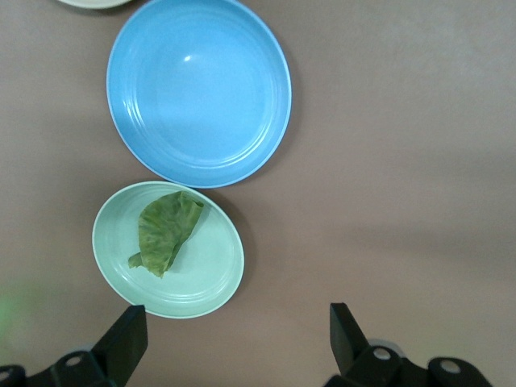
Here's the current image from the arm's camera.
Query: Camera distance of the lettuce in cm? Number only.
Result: 38.5
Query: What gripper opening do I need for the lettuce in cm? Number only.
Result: 6.3
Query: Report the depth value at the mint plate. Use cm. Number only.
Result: 41.3
